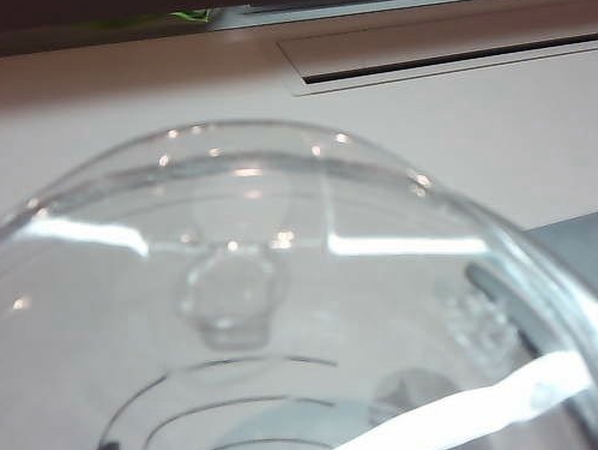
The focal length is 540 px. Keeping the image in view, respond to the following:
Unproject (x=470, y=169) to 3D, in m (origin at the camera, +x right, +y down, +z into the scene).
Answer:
(0.095, -0.031, 0.299)

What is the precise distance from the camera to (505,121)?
341 millimetres

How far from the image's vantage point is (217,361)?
210 mm

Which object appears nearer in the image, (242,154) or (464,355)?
(464,355)

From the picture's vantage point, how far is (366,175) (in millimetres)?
300

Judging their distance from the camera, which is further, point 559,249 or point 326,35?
point 326,35

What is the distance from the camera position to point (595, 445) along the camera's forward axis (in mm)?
173

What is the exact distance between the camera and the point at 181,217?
0.28m

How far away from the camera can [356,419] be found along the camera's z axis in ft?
0.59

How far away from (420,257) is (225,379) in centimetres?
10.4

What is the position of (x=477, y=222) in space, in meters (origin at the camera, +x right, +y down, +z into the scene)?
(0.088, -0.001, 0.262)

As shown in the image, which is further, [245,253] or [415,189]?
[415,189]

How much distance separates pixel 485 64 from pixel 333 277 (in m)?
0.26

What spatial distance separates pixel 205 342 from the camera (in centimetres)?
21.8

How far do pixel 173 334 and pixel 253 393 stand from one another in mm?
45

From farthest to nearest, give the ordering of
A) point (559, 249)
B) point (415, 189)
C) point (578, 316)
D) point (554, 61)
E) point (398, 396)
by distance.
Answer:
point (554, 61)
point (415, 189)
point (559, 249)
point (578, 316)
point (398, 396)

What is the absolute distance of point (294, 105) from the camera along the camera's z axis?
376 millimetres

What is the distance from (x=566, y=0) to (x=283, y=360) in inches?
19.60

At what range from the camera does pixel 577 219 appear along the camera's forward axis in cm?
24.4

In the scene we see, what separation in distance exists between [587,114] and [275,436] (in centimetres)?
29.0

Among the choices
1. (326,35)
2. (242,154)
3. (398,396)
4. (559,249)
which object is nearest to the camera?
(398,396)

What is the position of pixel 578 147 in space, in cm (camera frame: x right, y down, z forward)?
(16.3, -4.6, 31.3)

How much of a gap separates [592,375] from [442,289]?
0.07m
